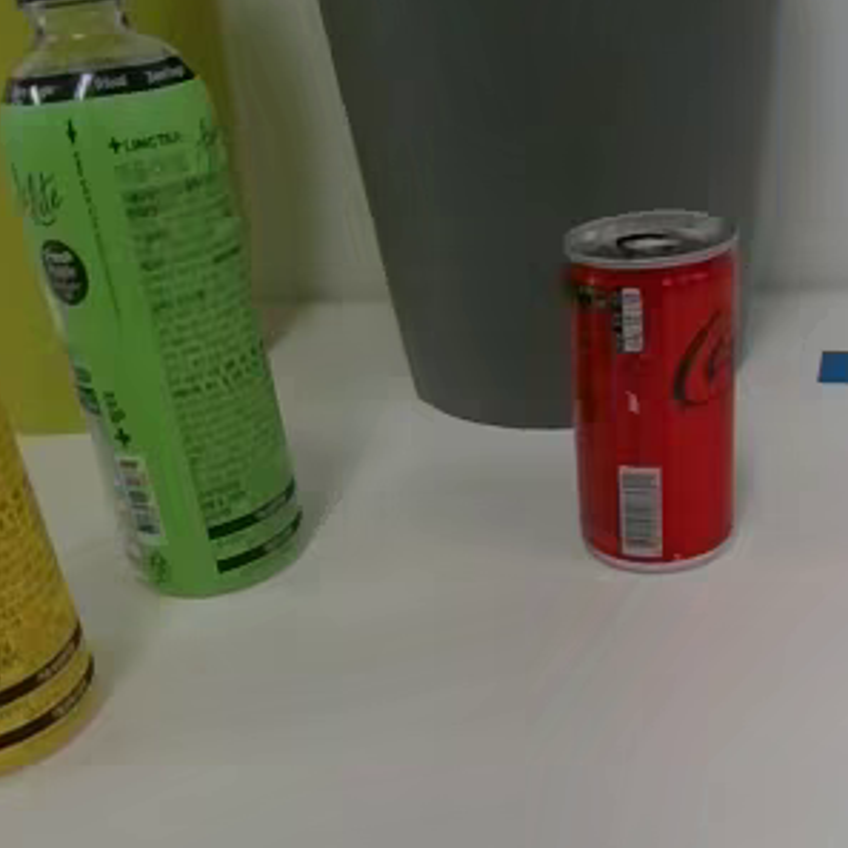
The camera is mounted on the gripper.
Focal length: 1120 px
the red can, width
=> About 4.9 centimeters.
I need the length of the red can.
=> About 11.2 centimeters.
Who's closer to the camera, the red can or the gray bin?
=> The red can.
